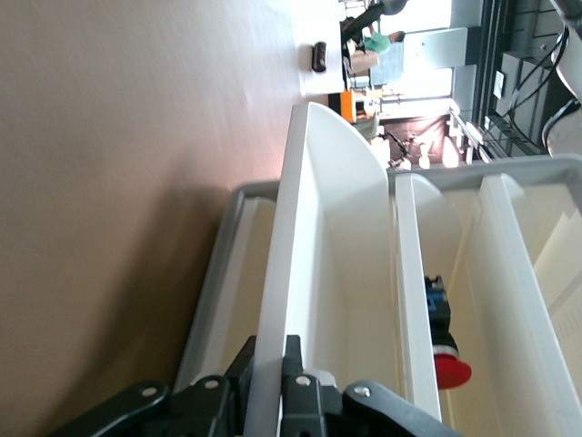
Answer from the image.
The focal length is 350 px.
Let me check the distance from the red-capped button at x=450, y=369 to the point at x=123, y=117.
25.0 cm
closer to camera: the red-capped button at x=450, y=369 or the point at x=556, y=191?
the red-capped button at x=450, y=369
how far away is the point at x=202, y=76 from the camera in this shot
27.3 cm
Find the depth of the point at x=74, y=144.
15.8 cm
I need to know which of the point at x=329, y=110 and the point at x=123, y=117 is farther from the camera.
the point at x=329, y=110
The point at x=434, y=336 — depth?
24.7 cm
